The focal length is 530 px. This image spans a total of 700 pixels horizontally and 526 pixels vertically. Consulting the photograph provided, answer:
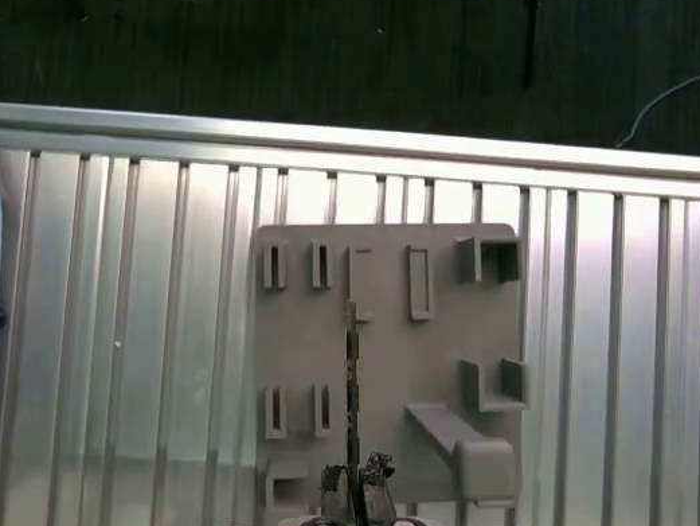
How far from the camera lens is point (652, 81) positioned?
1340 millimetres

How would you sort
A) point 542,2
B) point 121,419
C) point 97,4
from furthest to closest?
point 542,2 > point 97,4 > point 121,419

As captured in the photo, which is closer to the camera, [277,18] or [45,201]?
[45,201]

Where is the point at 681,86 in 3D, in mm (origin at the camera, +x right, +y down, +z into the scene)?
(814, -433, 1348)

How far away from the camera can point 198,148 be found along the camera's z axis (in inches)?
16.52

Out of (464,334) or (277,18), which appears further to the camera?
(277,18)

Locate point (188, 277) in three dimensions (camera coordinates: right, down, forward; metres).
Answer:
(-0.127, 0.012, 0.413)

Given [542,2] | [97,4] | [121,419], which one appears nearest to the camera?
[121,419]

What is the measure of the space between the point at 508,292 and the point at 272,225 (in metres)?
0.195

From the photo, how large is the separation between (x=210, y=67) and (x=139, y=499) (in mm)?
1050

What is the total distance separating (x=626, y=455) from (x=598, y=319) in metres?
0.112

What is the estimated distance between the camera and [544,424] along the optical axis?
43.4 cm

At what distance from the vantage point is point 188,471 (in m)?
0.404

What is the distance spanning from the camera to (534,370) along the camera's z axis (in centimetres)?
43.5

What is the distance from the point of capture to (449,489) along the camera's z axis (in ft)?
1.371

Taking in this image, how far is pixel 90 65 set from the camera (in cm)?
120.1

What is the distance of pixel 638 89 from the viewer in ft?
4.373

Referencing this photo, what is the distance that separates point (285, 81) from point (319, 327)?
3.127 feet

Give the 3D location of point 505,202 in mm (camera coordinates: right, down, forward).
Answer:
(126, -49, 442)

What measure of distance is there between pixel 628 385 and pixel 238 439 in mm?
317

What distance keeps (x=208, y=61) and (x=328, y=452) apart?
1.065 m

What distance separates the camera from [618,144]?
4.310ft
